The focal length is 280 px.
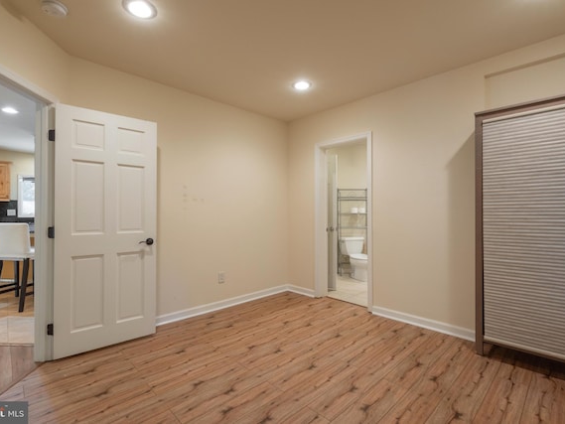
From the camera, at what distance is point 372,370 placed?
2132 millimetres

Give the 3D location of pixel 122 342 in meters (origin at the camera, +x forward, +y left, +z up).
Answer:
(2.53, 1.47, -1.19)

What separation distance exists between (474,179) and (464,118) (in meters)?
0.59

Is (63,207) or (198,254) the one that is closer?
(63,207)

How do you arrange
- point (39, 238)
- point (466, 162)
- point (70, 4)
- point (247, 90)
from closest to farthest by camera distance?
point (70, 4) < point (39, 238) < point (466, 162) < point (247, 90)

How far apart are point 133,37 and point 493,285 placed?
11.6 ft

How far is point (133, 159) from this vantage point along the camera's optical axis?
260cm

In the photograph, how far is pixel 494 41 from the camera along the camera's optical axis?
91.1 inches

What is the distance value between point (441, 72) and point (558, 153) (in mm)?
1305

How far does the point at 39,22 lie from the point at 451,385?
3.92 meters

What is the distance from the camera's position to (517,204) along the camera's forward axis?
2.21m

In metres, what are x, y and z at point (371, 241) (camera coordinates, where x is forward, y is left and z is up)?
(3.34, -1.06, -0.36)

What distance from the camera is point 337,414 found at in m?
1.66

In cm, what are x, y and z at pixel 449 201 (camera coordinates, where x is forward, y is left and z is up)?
(279, -164, 11)

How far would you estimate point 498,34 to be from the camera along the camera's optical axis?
2.22 m

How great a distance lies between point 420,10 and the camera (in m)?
1.94

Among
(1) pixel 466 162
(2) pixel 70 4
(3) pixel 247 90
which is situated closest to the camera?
(2) pixel 70 4

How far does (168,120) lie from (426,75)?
9.07 ft

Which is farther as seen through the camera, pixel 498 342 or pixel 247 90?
pixel 247 90

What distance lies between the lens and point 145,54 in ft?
7.95

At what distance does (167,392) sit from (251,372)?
0.59 metres

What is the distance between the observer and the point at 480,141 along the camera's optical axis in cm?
237

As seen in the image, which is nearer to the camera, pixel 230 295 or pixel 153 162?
pixel 153 162
